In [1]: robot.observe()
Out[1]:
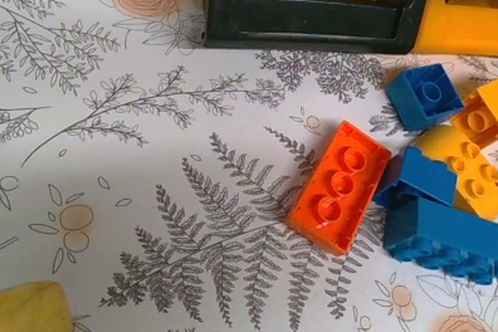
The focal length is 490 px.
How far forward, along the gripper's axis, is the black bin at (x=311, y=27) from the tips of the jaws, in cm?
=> 17.8
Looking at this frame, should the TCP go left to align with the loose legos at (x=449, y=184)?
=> No
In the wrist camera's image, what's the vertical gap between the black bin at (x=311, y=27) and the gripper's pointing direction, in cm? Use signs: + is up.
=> 0.6
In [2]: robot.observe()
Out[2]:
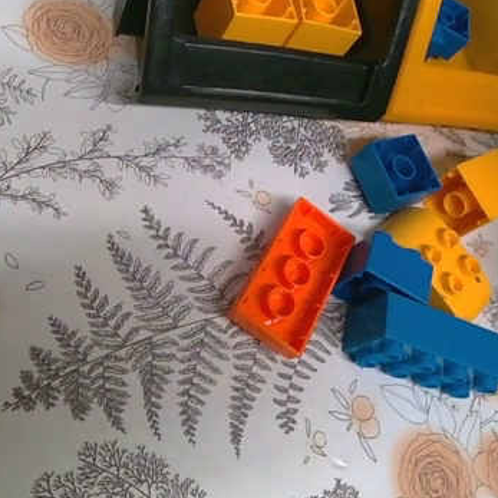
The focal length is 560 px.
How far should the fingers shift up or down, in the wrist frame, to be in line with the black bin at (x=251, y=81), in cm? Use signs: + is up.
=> 1.5
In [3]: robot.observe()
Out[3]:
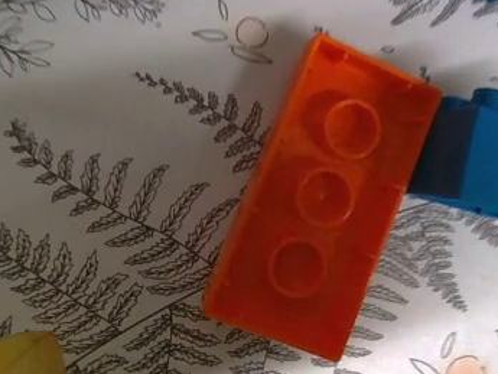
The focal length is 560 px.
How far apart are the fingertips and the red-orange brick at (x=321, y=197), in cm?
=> 3.8
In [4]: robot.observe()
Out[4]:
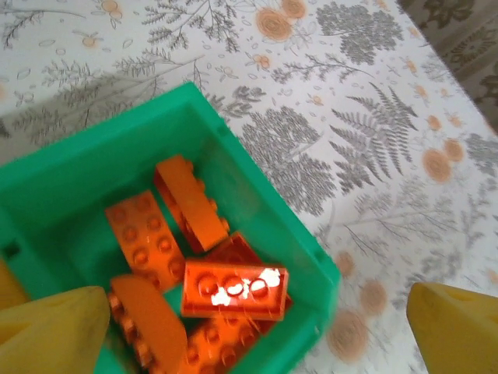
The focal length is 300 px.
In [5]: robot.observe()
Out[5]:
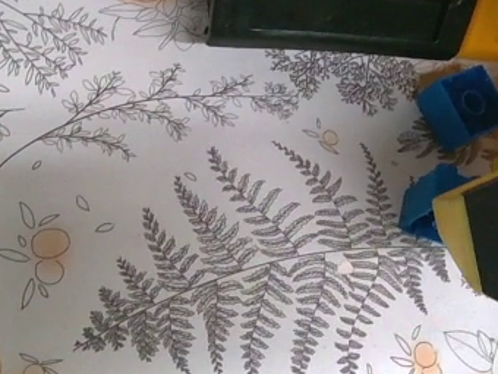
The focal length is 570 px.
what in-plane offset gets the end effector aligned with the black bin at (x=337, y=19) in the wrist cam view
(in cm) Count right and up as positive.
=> 2.6, 0.9
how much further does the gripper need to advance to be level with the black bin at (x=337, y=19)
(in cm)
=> 16.6
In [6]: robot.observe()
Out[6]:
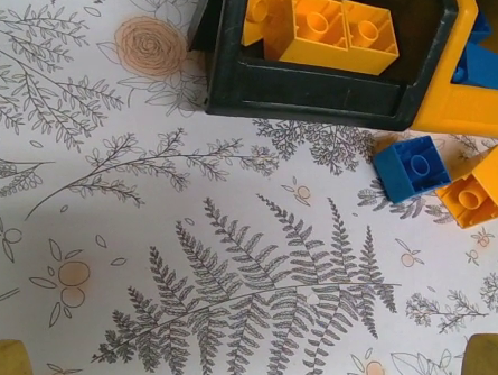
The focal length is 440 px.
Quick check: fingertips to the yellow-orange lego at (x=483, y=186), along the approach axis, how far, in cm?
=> 15.7
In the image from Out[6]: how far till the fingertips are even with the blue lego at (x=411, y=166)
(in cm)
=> 16.3
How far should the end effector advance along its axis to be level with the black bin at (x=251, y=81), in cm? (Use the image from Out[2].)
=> 16.6
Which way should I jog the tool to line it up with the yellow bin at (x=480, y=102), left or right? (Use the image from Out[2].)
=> right
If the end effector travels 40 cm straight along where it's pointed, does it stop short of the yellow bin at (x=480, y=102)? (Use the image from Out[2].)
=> No
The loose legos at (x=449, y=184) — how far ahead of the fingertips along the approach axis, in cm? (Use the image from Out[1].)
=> 13.7
